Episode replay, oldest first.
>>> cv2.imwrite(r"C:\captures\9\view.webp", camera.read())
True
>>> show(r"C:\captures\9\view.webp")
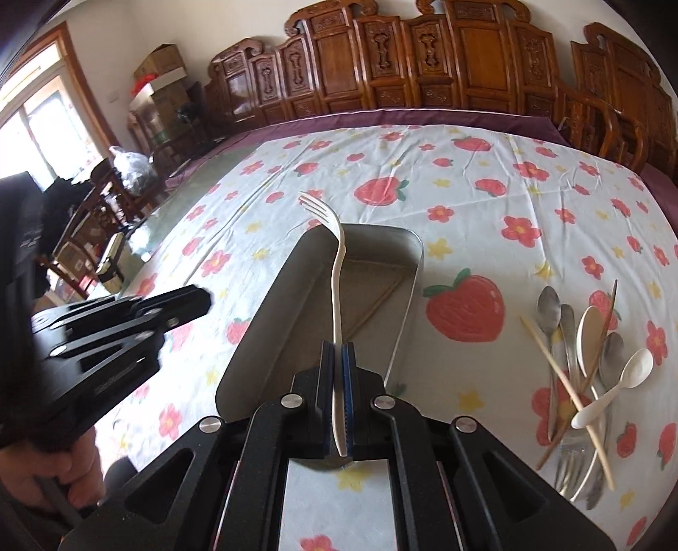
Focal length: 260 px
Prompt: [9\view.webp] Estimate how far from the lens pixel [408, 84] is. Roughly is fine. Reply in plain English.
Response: Around 0.89 m.

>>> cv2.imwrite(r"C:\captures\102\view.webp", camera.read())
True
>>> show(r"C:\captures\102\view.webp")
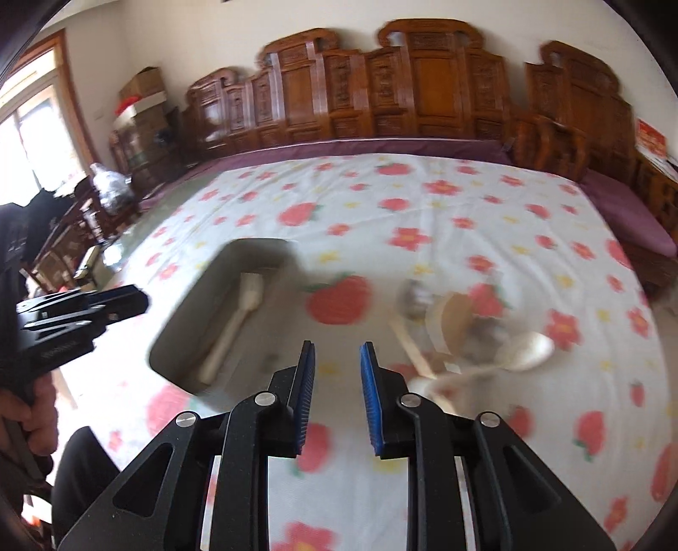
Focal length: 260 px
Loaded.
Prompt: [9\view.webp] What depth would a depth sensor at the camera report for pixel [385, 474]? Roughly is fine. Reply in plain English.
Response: I'd say 0.16 m.

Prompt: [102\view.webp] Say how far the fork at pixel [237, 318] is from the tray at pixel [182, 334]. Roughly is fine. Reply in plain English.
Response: That's roughly 0.07 m.

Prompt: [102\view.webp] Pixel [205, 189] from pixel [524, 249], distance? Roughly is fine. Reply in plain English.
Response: Just about 0.83 m.

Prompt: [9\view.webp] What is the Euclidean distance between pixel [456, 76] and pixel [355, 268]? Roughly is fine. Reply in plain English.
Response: Best guess: 1.12 m.

